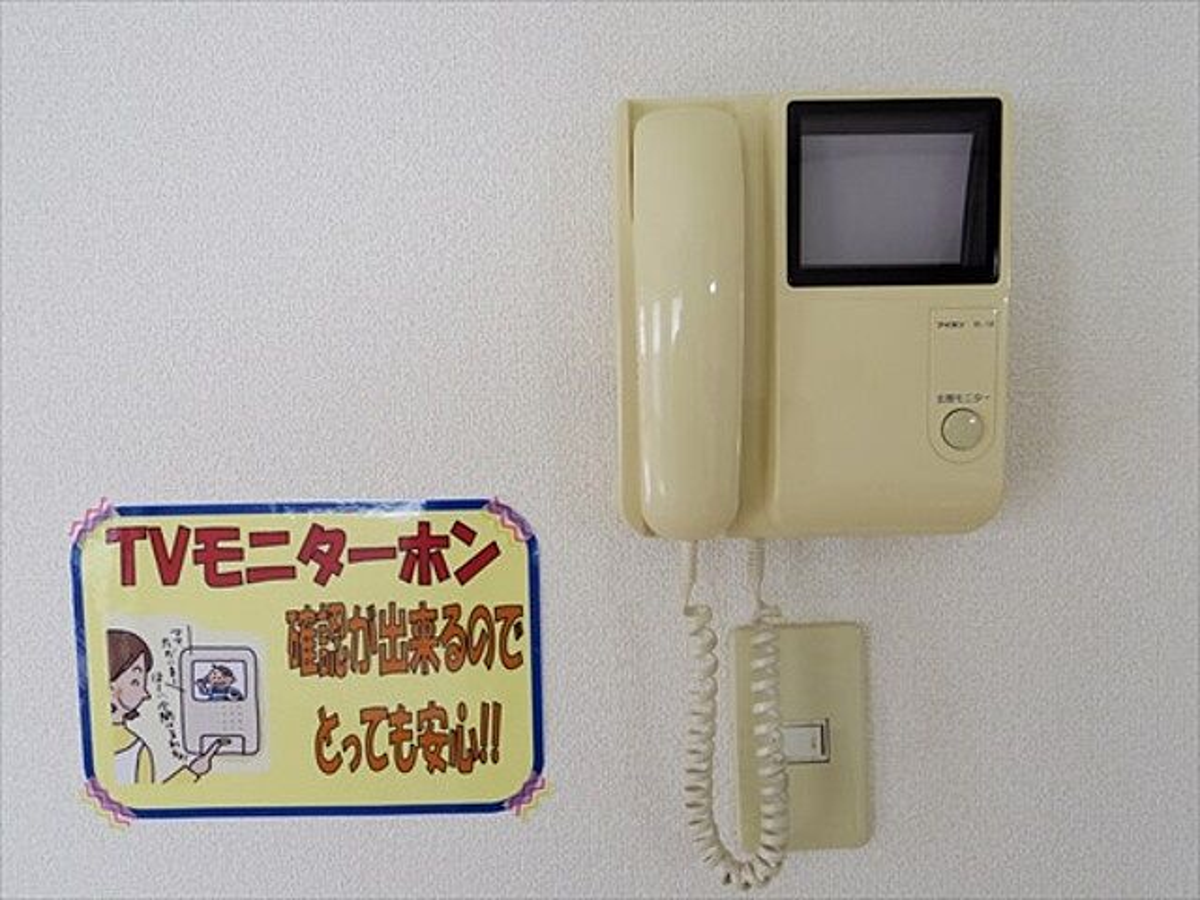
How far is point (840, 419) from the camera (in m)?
0.460
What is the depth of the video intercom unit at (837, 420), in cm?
49.4
